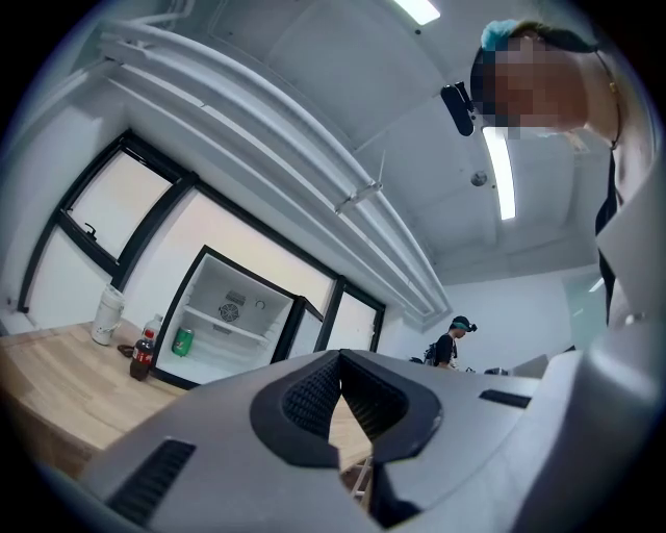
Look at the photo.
Is it the point at (281, 170) or the point at (431, 172) that's closer to the camera?
[a] the point at (431, 172) [b] the point at (281, 170)
Answer: [b] the point at (281, 170)
Is it the point at (335, 333) or the point at (338, 144) that's closer to the camera?
[a] the point at (335, 333) [b] the point at (338, 144)
Answer: [b] the point at (338, 144)
Is it the point at (276, 130) or the point at (457, 159) that's closer to the camera?
[a] the point at (457, 159) [b] the point at (276, 130)
Answer: [b] the point at (276, 130)
Tell me the distance between the camera and the point at (461, 185).
[a] 1.68 meters [b] 3.16 meters [c] 5.97 meters
Answer: [a] 1.68 meters
Can you measure the point at (338, 144) to the point at (431, 172)?
[a] 1.64 meters [b] 0.79 meters [c] 1.14 meters
Answer: [a] 1.64 meters
